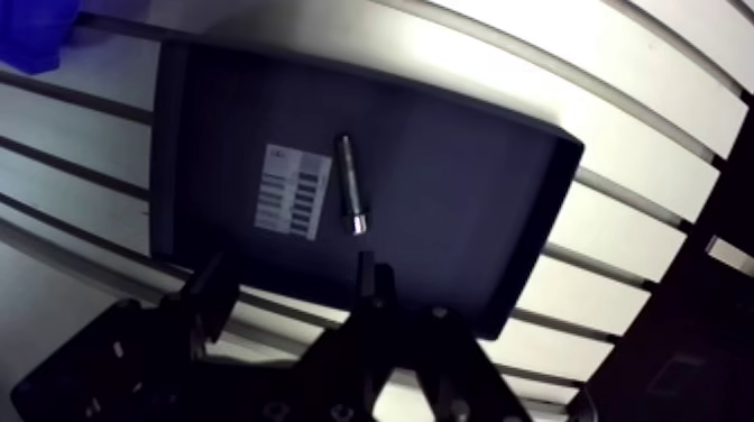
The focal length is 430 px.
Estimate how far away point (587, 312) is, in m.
0.266
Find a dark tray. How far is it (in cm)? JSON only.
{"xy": [467, 166], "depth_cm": 22.1}
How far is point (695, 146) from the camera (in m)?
0.217
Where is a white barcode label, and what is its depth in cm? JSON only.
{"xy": [294, 168], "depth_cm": 22.5}
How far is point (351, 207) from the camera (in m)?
0.221
